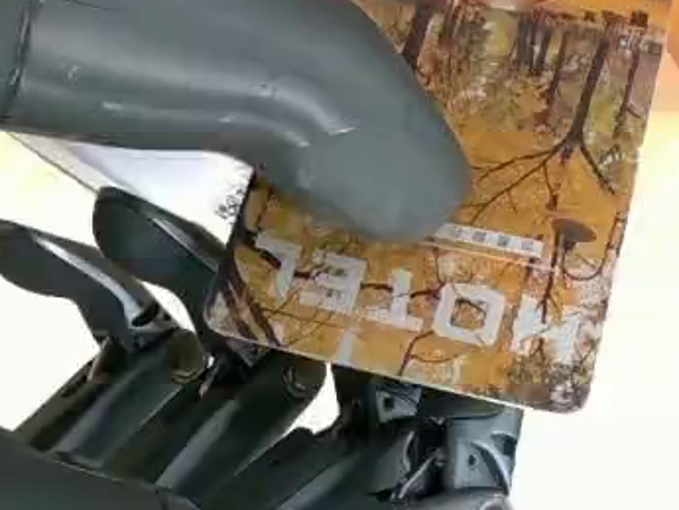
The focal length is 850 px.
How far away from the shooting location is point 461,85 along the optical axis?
123 mm

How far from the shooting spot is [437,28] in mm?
126

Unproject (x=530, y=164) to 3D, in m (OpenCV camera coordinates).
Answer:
(0.027, -0.013, 0.119)

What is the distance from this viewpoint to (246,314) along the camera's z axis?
0.121m

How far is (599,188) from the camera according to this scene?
0.117 m

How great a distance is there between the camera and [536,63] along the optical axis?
4.81 inches

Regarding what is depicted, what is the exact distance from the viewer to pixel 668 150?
25.6 centimetres

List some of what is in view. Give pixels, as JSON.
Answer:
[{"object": "card", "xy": [473, 144]}]

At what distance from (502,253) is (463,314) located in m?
0.010

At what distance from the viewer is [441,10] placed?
127 millimetres

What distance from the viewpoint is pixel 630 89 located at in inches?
4.71

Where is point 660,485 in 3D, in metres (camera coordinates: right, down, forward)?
(0.146, 0.104, 0.366)
